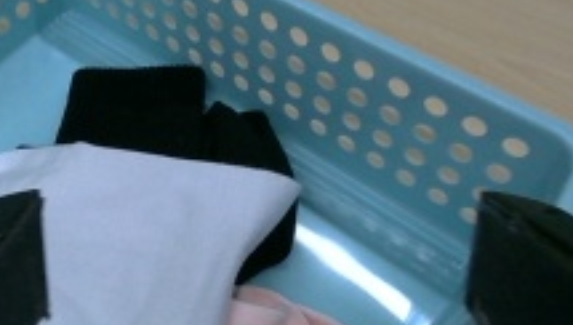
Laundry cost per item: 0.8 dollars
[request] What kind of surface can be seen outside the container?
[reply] A light brown, wood-like surface can be seen outside it.
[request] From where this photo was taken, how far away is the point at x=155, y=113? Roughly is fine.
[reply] It's roughly 28 cm from the lens.
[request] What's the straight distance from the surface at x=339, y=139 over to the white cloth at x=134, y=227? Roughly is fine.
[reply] I'd say 10 cm.
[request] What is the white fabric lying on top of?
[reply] The white fabric is lying partly over the black fabric.
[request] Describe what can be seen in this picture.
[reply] A gripper's dark fingers reach over a blue plastic basket with round holes in its side, which holds white, black and pink fabric items.
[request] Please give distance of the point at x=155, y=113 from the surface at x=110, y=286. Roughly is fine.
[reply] Best guess: 9 cm.
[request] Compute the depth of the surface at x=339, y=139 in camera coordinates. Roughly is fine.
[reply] Close to 27 cm.
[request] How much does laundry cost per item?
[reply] Laundry costs 0.8 dollars per item.
